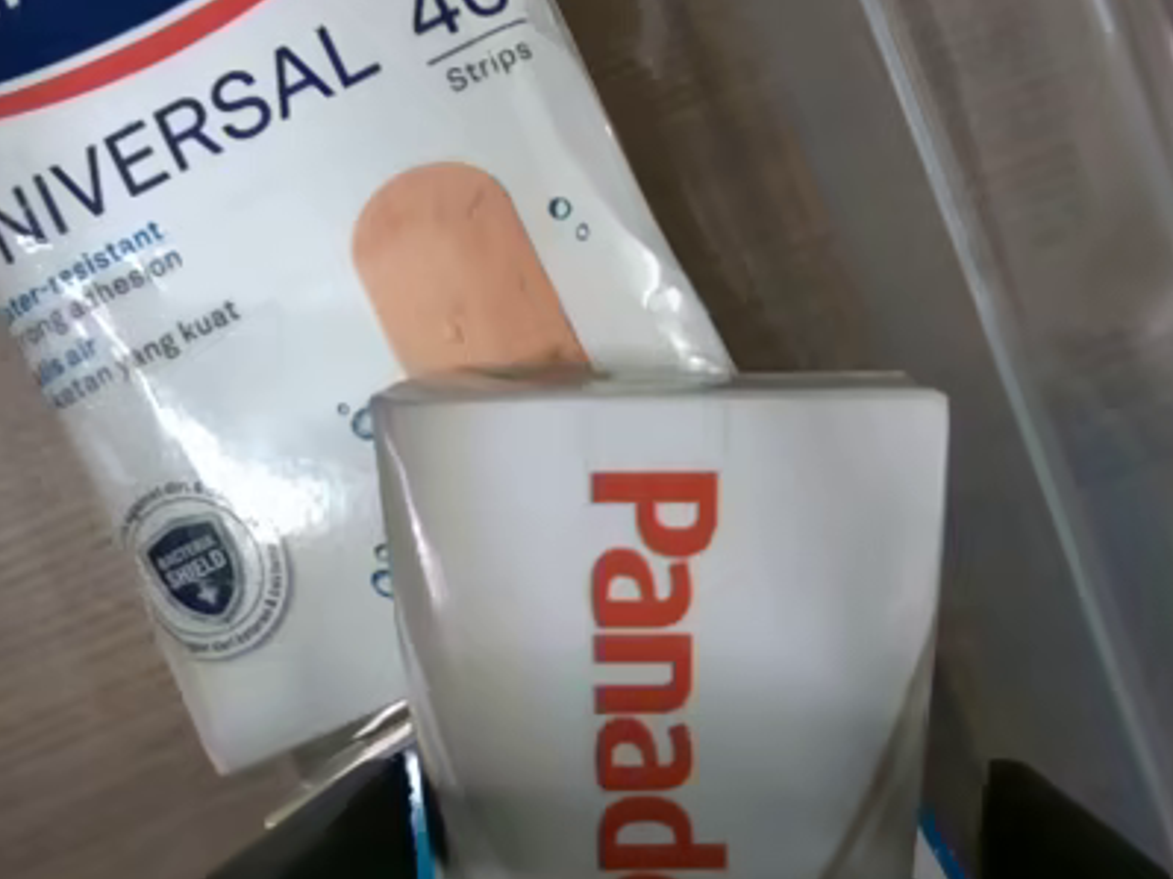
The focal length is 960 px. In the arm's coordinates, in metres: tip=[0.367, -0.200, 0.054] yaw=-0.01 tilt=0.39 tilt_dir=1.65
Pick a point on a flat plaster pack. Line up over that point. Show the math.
Flat plaster pack: at (204, 318)
Spot straight below the gripper: (693, 808)
Error right in the image ≈ -0.053 m
Error up in the image ≈ 0.049 m
Image right, in the arm's axes = (cos(yaw), sin(yaw)) = (cos(-0.01), sin(-0.01)) = (1.000, -0.010)
Image up, in the arm's axes = (-sin(yaw), cos(yaw)) = (0.010, 1.000)
Move = error right × image right + error up × image up = -0.053 × (1.000, -0.010) + 0.049 × (0.010, 1.000) = (-0.053, 0.050) m
New position = tip + move = (0.367, -0.200) + (-0.053, 0.050) = (0.314, -0.150) m
Distance to move = √((-0.053)² + 0.050²) = 0.073 m
Lined up before the move (within 0.02 m)? 0.073 ≥ 0.02, so no
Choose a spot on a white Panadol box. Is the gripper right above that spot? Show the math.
White Panadol box: at (657, 704)
Spot straight below the gripper: (693, 808)
Error right in the image ≈ -0.002 m
Error up in the image ≈ 0.015 m
Image right, in the arm's axes = (cos(yaw), sin(yaw)) = (cos(-0.01), sin(-0.01)) = (1.000, -0.010)
Image up, in the arm's axes = (-sin(yaw), cos(yaw)) = (0.010, 1.000)
Move = error right × image right + error up × image up = -0.002 × (1.000, -0.010) + 0.015 × (0.010, 1.000) = (-0.002, 0.015) m
New position = tip + move = (0.367, -0.200) + (-0.002, 0.015) = (0.365, -0.185) m
Distance to move = √((-0.002)² + 0.015²) = 0.015 m
Lined up (within 0.02 m)? 0.015 < 0.02, so yes
